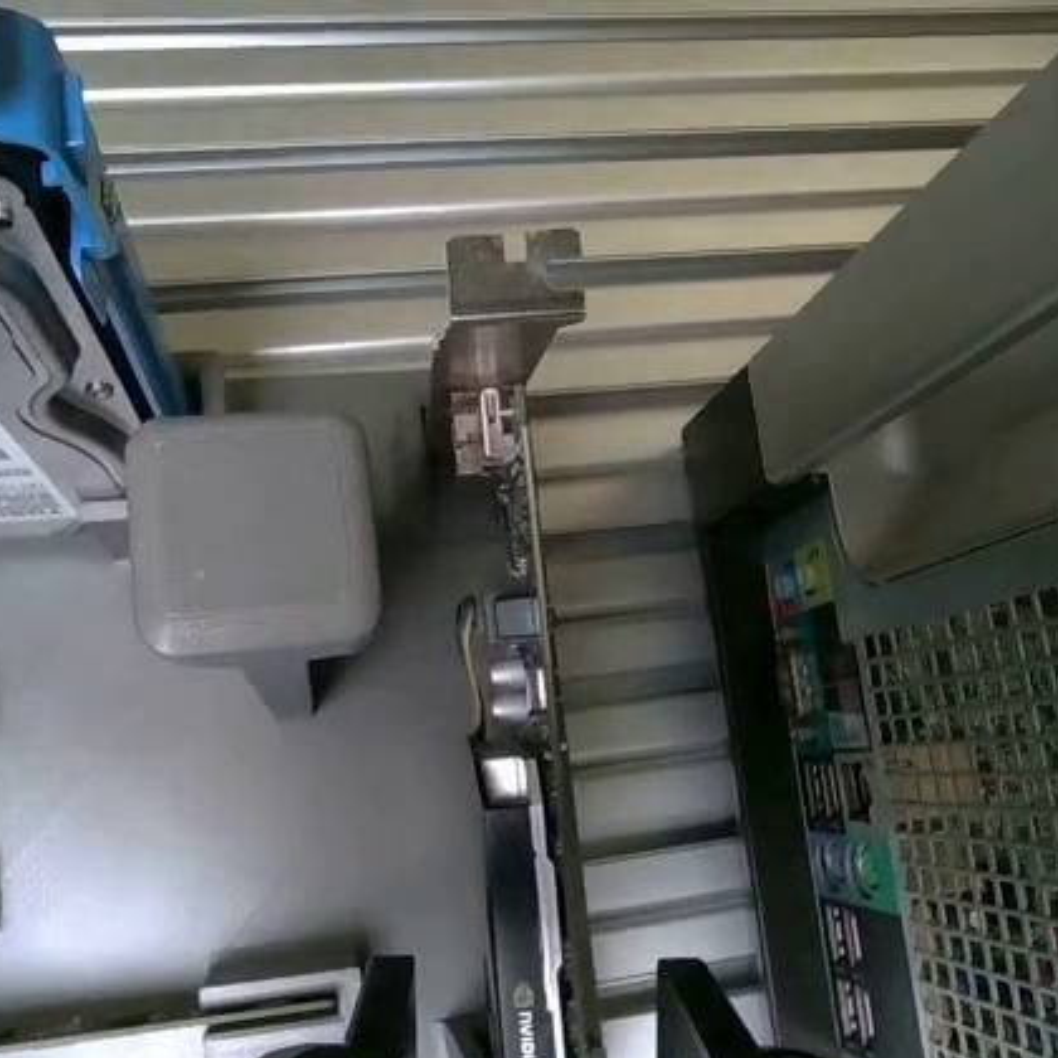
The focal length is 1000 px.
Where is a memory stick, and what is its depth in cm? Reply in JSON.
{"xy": [13, 1049], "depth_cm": 20.5}
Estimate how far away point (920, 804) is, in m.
0.20
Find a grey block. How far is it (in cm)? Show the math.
Location: (253, 542)
Endpoints: (132, 565), (379, 565)
Span in pixels = 379 - 132 = 247 px
Actual span ~ 2.8 cm
Depth = focal length * actual span / span in pixels = 1000 * 2.8 / 247 = 11.3 cm
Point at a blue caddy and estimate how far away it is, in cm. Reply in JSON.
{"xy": [21, 86], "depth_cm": 10.7}
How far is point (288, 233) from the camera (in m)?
0.28
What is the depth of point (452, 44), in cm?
29.3
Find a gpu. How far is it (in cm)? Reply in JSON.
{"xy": [530, 1008], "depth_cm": 17.3}
